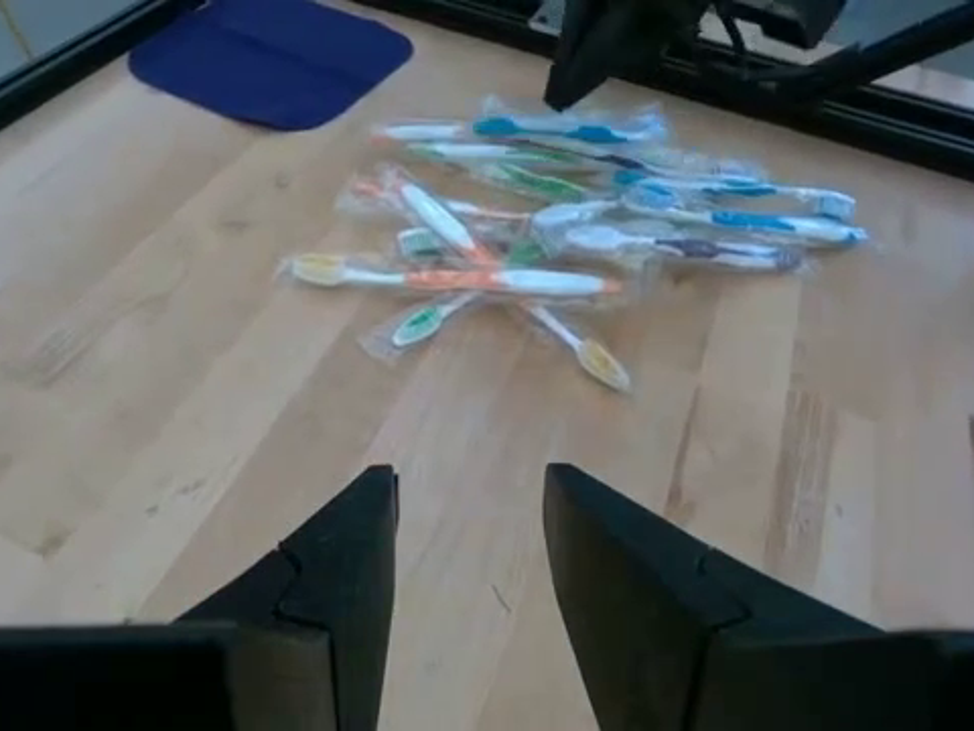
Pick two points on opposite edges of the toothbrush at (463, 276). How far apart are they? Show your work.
Physical span ≈ 18.7 cm
Edges: (290, 268), (619, 285)
Span in the image = √((619 - 290)² + (285 - 268)²) = 329 px
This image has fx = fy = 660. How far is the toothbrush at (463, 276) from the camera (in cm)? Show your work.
Distance = focal length × physical span / span in the image = 660 × 18.7 / 329 = 37.5 cm
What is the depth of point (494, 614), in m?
0.274
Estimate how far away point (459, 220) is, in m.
0.389
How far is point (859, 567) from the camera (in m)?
0.297
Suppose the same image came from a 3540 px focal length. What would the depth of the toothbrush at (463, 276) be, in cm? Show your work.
Distance = focal length × physical span / span in the image = 3540 × 18.7 / 329 = 201.2 cm
